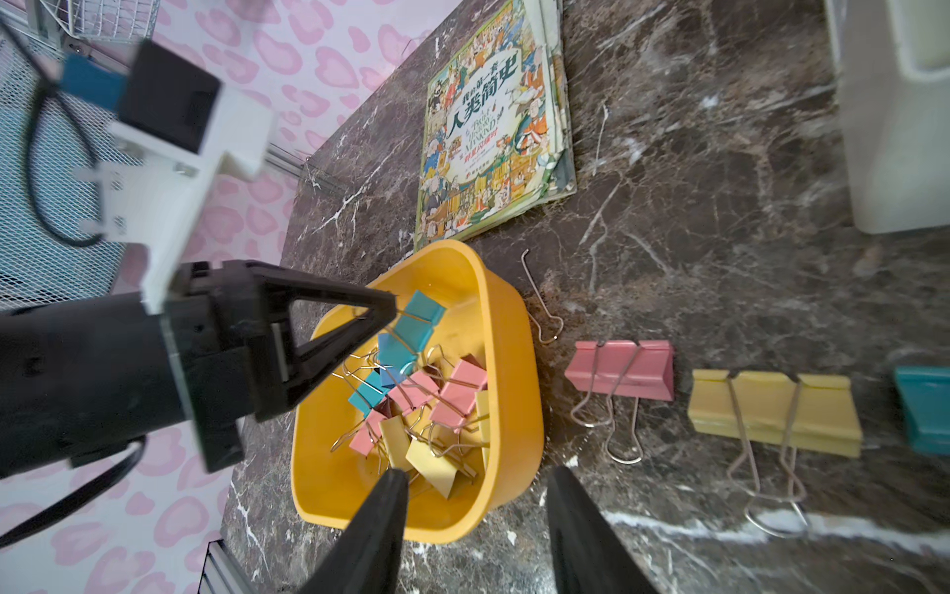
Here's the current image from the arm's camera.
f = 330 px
**Question:** Does the end effector have to travel left to line up with the yellow clip @ (826, 429)? True or false?
**Answer:** false

**Question:** How far above or below the gripper's pointing line does the book @ (496, 168) sit in the in-hand camera? Tell me briefly.
**Answer:** 5.3 centimeters up in the tool frame.

**Question:** Give me the depth of the pink clip @ (648, 378). Answer in a sentence.
**Answer:** It's roughly 16.1 centimeters from the lens.

**Question:** Please estimate how far the yellow clip @ (826, 429) lies ahead of the gripper tips along its pointing axis. Tell me briefly.
**Answer:** Something like 2.5 centimeters.

**Question:** What's the horizontal offset of the book @ (496, 168) from the tool tip in this view? Tell me briefly.
**Answer:** Roughly 2.0 centimeters to the right for the book @ (496, 168).

**Question:** What left-right shift would put the TCP in line with the pink clip @ (648, 378)? Tell me briefly.
**Answer:** 8.5 centimeters to the right, more or less.

**Question:** Would moving the gripper 10 centimeters in its pointing direction leave it still before the book @ (496, 168)? True or false?
**Answer:** true

